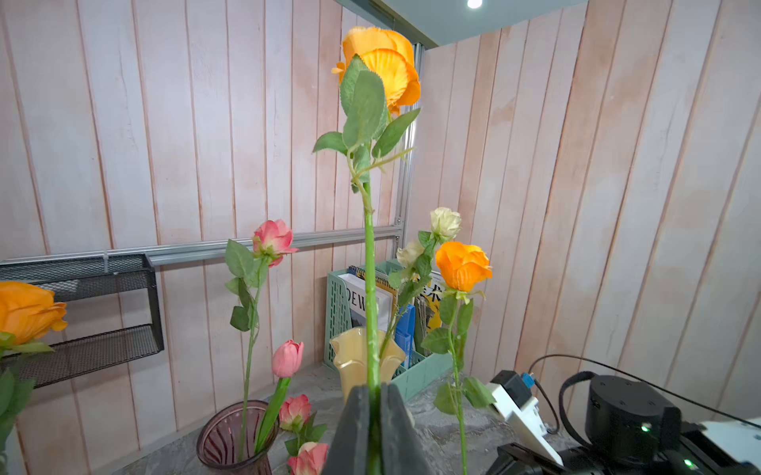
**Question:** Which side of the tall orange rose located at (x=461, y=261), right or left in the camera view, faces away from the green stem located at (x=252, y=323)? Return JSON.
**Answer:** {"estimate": "right"}

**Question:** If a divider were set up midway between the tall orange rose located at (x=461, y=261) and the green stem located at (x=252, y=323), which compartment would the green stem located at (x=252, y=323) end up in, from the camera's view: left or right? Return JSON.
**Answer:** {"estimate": "left"}

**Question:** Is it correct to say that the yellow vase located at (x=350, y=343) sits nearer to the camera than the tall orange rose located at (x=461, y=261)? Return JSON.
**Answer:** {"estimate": "no"}

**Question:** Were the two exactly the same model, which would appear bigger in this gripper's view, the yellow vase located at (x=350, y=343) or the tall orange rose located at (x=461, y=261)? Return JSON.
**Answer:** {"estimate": "the tall orange rose"}

